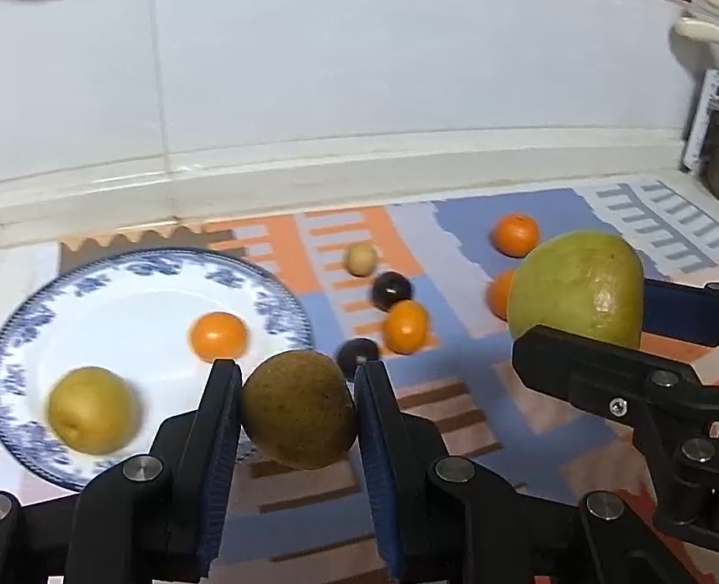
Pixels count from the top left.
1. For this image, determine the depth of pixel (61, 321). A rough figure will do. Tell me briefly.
12 inches, roughly.
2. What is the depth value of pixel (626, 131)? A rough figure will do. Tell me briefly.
Pixel (626, 131) sits about 23 inches away.
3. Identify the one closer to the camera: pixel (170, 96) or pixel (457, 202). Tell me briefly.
Pixel (170, 96), it seems.
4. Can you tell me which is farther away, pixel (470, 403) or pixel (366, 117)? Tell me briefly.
I'd go with pixel (366, 117).
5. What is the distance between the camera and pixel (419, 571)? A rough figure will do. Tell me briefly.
Depth: 3 inches.
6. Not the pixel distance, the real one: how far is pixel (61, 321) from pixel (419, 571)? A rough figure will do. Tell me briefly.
My estimate is 13 inches.
